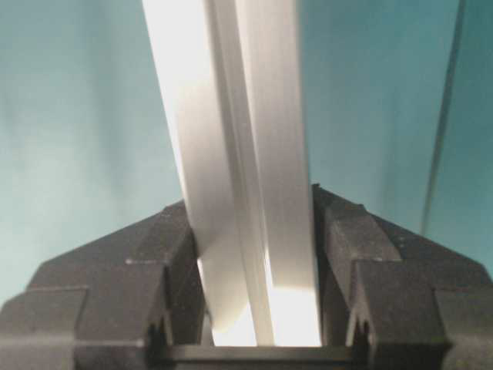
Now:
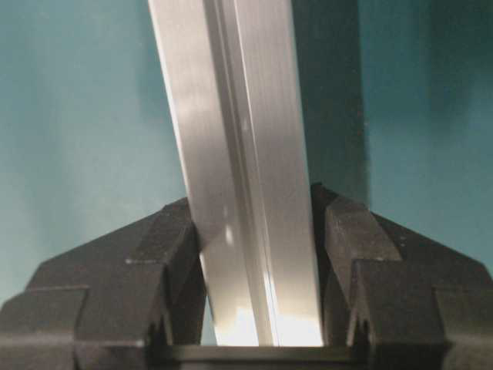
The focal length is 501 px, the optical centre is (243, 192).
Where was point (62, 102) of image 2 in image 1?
[121, 40]
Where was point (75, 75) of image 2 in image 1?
[129, 27]
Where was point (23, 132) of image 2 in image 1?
[98, 54]
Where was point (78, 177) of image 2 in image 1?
[124, 81]
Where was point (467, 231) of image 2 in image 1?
[324, 130]
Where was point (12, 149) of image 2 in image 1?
[92, 62]
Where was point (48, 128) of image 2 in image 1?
[112, 53]
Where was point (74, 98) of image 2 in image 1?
[127, 38]
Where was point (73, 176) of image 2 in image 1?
[121, 80]
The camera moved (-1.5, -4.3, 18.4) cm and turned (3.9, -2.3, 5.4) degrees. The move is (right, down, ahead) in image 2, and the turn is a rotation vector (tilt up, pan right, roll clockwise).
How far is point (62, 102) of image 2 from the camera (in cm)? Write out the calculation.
In image 1: (121, 40)
Lens distortion: small
With the camera's turn undone = (121, 40) rotated by (-3.9, 2.3, -5.4) degrees = (132, 89)
Parallax in x = 132 - 62 = 70 px
Pixels from centre = 132 - 243 = -111 px
Depth = (focal length * move right - pixels from centre * move ahead) / parallax = (501 * (-1.5) - (-111) * 18.4) / 70 = (-751.5 - (-2042.4)) / 70 = 1290.9 / 70 = 18.4 cm
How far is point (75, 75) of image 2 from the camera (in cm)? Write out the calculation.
In image 1: (129, 27)
Lens distortion: small
With the camera's turn undone = (129, 27) rotated by (-3.9, 2.3, -5.4) degrees = (139, 75)
Parallax in x = 139 - 75 = 64 px
Pixels from centre = 139 - 243 = -104 px
Depth = (focal length * move right - pixels from centre * move ahead) / parallax = (501 * (-1.5) - (-104) * 18.4) / 64 = (-751.5 - (-1913.6)) / 64 = 1162.1 / 64 = 18.2 cm
